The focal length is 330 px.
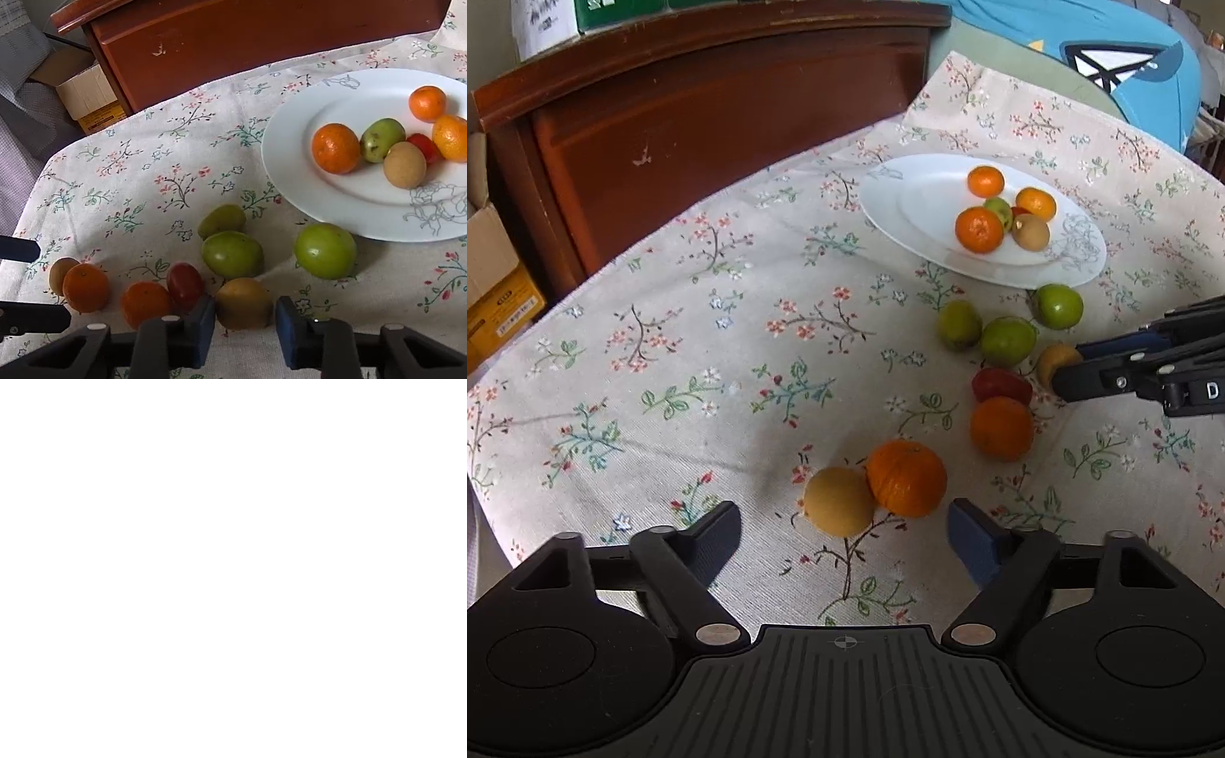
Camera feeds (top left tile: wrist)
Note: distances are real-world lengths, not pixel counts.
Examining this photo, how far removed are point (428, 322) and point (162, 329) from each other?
127 millimetres

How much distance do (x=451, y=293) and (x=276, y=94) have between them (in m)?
0.248

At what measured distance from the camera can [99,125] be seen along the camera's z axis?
0.550 metres

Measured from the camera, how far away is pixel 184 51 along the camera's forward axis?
35.3 cm

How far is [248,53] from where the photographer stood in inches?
14.16

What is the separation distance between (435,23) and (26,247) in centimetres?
48.7

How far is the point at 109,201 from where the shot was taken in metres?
0.295

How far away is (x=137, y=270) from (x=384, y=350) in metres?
0.180

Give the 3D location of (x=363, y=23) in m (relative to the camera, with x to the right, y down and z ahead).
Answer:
(0.146, -0.194, 0.335)

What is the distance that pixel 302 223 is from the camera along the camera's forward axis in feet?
0.675

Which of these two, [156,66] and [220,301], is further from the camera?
[156,66]

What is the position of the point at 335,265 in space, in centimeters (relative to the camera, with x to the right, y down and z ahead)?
(5.0, 3.7, 15.8)

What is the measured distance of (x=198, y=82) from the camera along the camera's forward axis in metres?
0.379

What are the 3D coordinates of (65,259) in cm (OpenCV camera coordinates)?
(-12.2, 4.8, 21.9)

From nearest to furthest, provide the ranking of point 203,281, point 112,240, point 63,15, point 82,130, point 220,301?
point 220,301 → point 203,281 → point 112,240 → point 63,15 → point 82,130

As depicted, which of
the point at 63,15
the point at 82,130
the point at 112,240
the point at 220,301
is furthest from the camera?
the point at 82,130

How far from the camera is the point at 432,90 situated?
22.2 centimetres

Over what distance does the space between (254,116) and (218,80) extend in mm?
88

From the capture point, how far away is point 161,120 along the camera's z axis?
0.369 m

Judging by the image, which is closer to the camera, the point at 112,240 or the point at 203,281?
the point at 203,281

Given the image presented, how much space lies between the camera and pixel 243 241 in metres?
0.183

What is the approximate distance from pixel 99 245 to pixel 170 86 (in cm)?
21.0

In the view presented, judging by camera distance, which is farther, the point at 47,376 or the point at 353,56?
the point at 353,56
